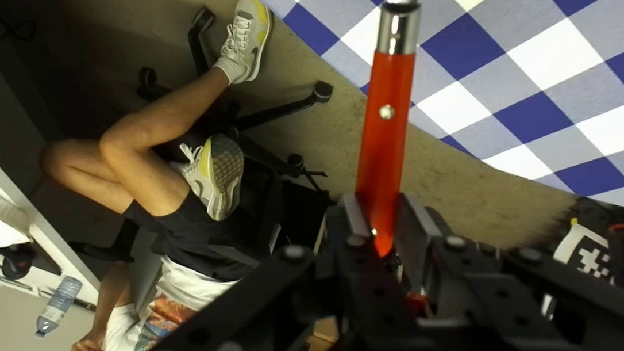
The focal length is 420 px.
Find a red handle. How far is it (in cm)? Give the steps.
Position in the image: (383, 133)
Endpoints: (361, 151), (403, 156)
Size in the image = √((403 − 361)² + (156 − 151)²) = 42 px
Real size ≈ 1.6 cm
Distance = focal length × real size ÷ size in the image = 420 × 1.6 ÷ 42 = 16.0 cm
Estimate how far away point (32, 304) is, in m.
2.224
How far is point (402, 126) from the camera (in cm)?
15.3
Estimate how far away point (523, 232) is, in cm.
174.3
